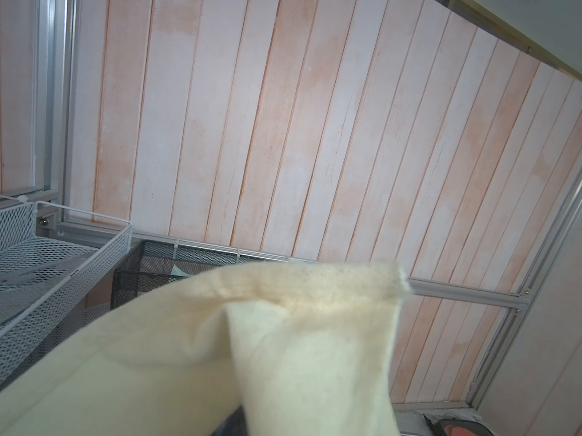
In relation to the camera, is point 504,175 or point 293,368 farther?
point 504,175

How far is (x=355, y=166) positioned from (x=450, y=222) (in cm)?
31.6

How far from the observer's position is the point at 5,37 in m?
0.29

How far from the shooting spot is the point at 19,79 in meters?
0.32

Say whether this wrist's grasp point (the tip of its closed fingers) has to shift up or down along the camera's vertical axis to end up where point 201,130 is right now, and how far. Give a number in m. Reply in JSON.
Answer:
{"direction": "up", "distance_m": 0.200}

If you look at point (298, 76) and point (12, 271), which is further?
point (298, 76)

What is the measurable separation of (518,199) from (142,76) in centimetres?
91.0

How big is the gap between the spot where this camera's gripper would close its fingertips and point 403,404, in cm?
86.0

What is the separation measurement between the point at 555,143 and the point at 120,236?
99.0 cm

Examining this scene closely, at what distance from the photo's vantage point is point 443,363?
757mm

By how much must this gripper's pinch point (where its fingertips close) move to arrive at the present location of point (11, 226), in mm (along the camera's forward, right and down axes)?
(212, -352, -42)

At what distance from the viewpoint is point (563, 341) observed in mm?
654

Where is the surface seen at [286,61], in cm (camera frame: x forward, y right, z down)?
(45.2, -0.8, -26.7)

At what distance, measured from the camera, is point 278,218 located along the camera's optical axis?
1.709 feet

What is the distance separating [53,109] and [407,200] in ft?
2.22

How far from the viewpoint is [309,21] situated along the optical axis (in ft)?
1.46

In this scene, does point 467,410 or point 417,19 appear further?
point 467,410

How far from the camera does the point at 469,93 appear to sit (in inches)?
21.89

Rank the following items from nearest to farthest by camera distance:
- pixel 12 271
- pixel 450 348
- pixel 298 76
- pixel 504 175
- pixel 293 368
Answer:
pixel 293 368, pixel 12 271, pixel 298 76, pixel 504 175, pixel 450 348

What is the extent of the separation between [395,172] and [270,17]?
383mm

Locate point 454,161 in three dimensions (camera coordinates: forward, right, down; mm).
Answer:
(591, 394, -127)

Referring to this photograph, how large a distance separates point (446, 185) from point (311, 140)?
0.36 m

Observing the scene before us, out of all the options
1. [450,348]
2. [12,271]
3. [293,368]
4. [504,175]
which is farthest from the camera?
[450,348]

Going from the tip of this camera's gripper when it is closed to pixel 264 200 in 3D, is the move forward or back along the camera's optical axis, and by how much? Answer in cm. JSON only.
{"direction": "forward", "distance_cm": 40.9}

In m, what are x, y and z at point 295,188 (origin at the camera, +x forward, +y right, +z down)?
(0.514, 0.009, -0.056)

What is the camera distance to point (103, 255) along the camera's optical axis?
0.941 ft

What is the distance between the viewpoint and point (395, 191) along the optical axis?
1.893 ft
